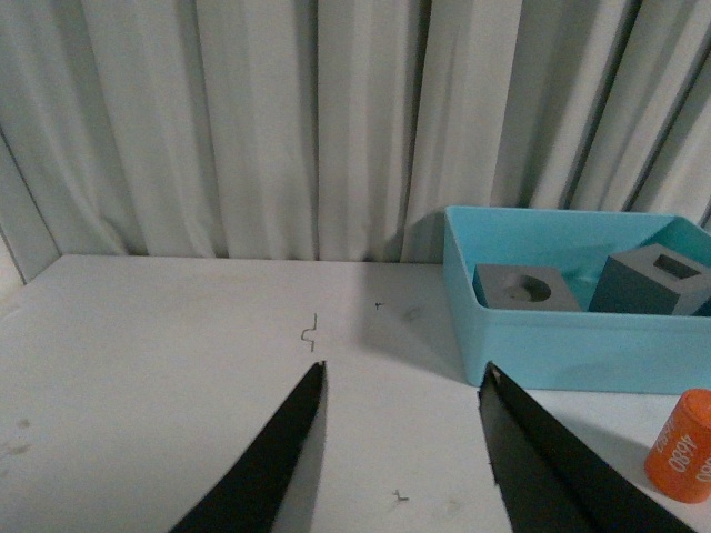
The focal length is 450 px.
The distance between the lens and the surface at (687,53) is 19.3in.
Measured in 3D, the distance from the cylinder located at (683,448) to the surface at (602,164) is 14.4in.
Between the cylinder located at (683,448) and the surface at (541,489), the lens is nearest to the surface at (541,489).
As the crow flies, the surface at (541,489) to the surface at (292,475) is 1.7in.
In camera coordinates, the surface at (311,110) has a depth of 21.4in.
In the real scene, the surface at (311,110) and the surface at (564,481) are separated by 21.1in, point to point.
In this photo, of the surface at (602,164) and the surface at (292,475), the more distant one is the surface at (602,164).
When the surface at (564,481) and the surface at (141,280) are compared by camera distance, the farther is the surface at (141,280).
